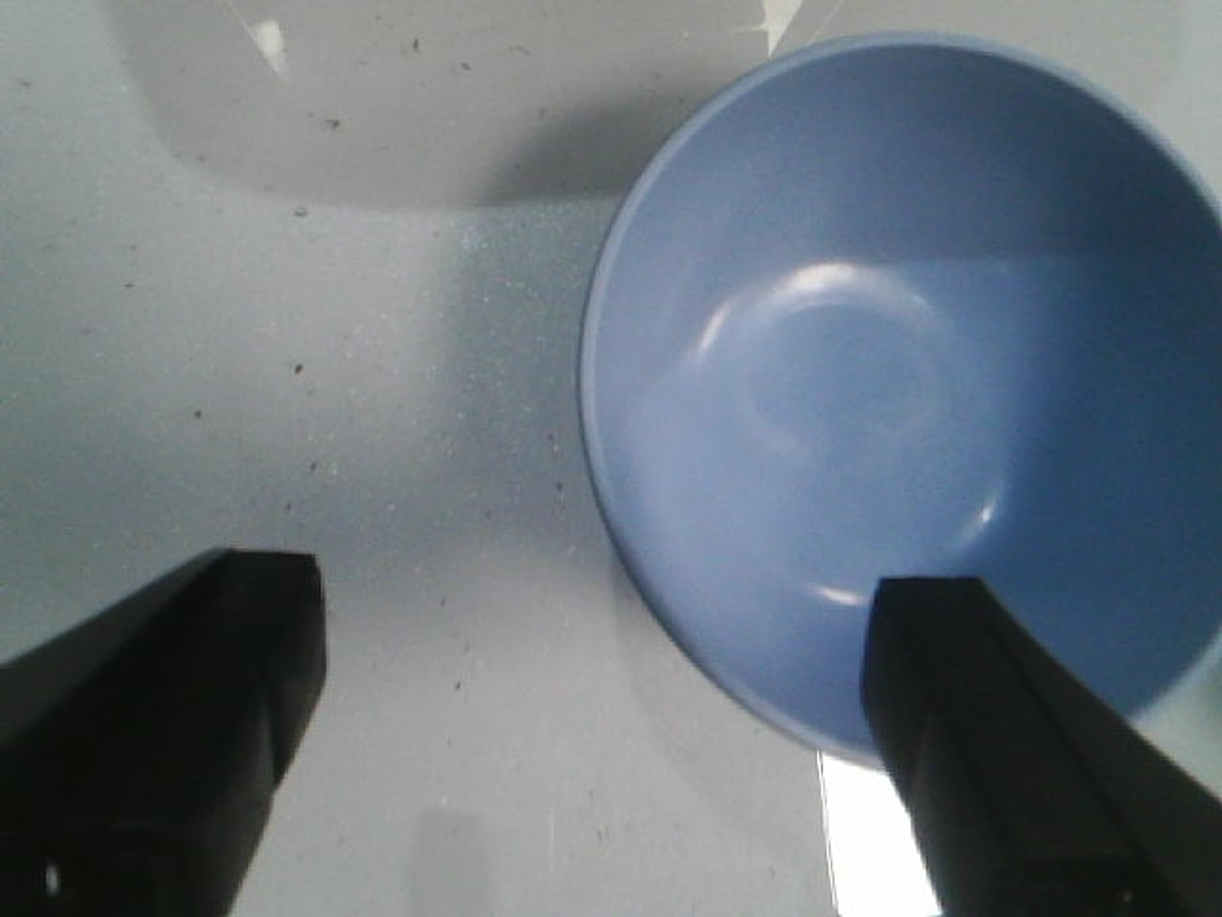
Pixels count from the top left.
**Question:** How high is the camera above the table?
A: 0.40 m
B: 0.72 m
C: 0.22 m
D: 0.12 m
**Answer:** C: 0.22 m

